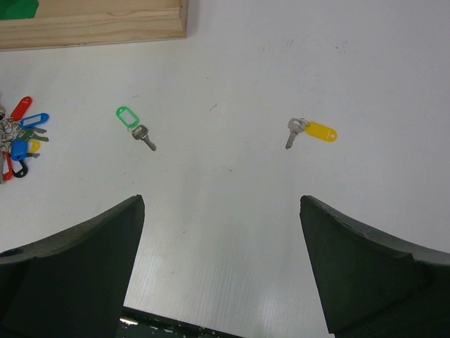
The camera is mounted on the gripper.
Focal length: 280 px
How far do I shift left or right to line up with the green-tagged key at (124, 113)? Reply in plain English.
Lining my fingers up with the green-tagged key at (124, 113) takes a sideways move of 0.162 m left.

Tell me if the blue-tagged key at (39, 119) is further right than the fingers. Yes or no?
No

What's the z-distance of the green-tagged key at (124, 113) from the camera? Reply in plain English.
The camera is separated from the green-tagged key at (124, 113) by 0.447 m.

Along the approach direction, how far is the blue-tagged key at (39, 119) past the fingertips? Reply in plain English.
The axial distance from the jaws to the blue-tagged key at (39, 119) is 0.271 m.

